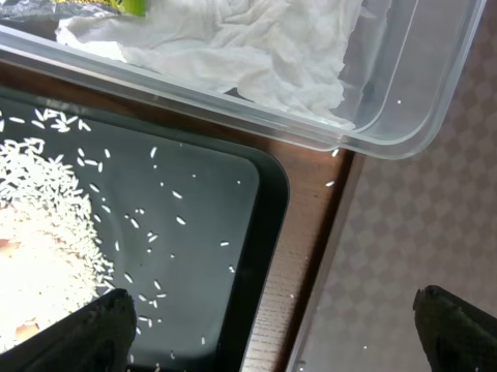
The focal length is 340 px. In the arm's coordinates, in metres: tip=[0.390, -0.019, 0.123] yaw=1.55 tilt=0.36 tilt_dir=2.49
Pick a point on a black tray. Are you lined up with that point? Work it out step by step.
Black tray: pixel (227, 179)
Going straight down, the gripper lands at: (228, 205)
Error right in the picture ~ 0.000 m
Error up in the picture ~ 0.018 m
Picture right, in the arm's axes = (cos(yaw), sin(yaw)) = (cos(1.55), sin(1.55)) = (0.021, 1.000)
Picture up, in the arm's axes = (-sin(yaw), cos(yaw)) = (-1.000, 0.021)
Move = error right * picture right + error up * picture up = 0.000 * (0.021, 1.000) + 0.018 * (-1.000, 0.021) = (-0.018, 0.000) m
Goal = tip + move = (0.390, -0.019) + (-0.018, 0.000) = (0.372, -0.019) m
Distance to move = sqrt((-0.018)**2 + 0.000**2) = 0.018 m
Lined up (within 0.02 m)? 0.018 < 0.02, so yes
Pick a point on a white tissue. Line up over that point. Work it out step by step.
White tissue: pixel (262, 47)
Going straight down, the gripper lands at: (228, 205)
Error right in the picture ~ 0.019 m
Error up in the picture ~ 0.097 m
Picture right, in the arm's axes = (cos(yaw), sin(yaw)) = (cos(1.55), sin(1.55)) = (0.021, 1.000)
Picture up, in the arm's axes = (-sin(yaw), cos(yaw)) = (-1.000, 0.021)
Move = error right * picture right + error up * picture up = 0.019 * (0.021, 1.000) + 0.097 * (-1.000, 0.021) = (-0.097, 0.021) m
Goal = tip + move = (0.390, -0.019) + (-0.097, 0.021) = (0.293, 0.002) m
Distance to move = sqrt((-0.097)**2 + 0.021**2) = 0.099 m
Already lined up (within 0.02 m)? 0.099 >= 0.02, so no
